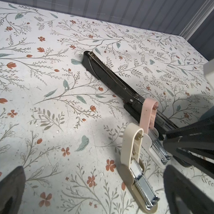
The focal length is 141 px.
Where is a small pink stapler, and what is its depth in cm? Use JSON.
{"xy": [150, 115], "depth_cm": 21.3}
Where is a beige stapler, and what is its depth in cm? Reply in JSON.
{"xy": [134, 163], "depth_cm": 19.7}
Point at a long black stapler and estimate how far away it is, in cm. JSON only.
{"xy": [110, 78], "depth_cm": 28.8}
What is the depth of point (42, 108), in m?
0.23
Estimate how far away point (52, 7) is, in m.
0.47
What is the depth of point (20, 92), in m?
0.23
